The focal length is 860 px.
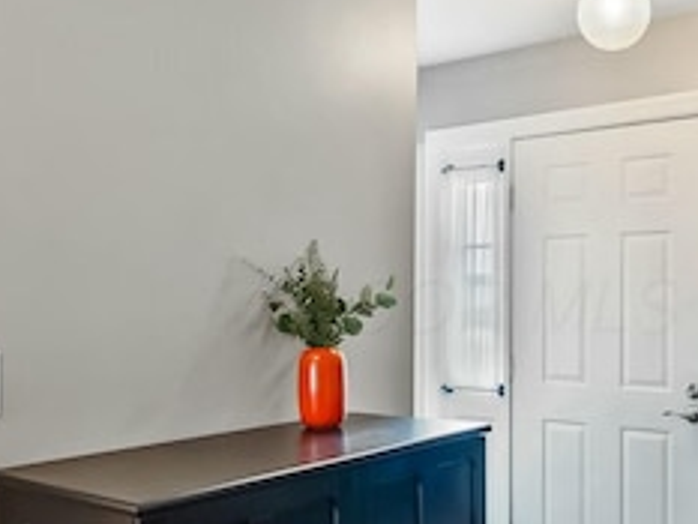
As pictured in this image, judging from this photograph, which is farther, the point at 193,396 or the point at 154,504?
the point at 193,396

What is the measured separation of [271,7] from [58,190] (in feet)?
2.60

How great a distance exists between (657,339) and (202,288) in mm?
1902

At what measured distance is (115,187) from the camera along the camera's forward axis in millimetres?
2008

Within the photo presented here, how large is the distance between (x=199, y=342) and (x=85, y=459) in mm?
391

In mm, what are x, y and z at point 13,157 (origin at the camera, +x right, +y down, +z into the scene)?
(-646, -202, 1852)

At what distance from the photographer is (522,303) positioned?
3.65 metres

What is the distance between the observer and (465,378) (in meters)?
3.88

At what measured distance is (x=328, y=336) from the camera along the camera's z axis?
2270 mm

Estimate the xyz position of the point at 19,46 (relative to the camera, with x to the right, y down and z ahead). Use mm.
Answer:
(-637, -425, 1871)

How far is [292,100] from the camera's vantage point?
7.88 ft

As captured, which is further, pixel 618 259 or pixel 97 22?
pixel 618 259

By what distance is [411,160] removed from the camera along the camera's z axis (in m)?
2.76

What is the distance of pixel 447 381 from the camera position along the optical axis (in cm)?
393

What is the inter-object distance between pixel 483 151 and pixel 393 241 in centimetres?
129

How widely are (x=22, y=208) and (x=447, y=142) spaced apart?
2409mm

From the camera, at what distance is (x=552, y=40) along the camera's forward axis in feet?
11.8

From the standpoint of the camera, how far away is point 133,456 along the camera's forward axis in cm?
190

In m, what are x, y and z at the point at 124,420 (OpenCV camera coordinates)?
(-0.48, 0.36, 2.00)

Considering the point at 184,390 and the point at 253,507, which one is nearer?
the point at 253,507

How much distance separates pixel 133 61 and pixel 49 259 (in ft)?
1.60

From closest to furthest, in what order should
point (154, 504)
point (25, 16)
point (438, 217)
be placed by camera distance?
1. point (154, 504)
2. point (25, 16)
3. point (438, 217)

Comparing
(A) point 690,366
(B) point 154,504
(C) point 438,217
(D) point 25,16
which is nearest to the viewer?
(B) point 154,504
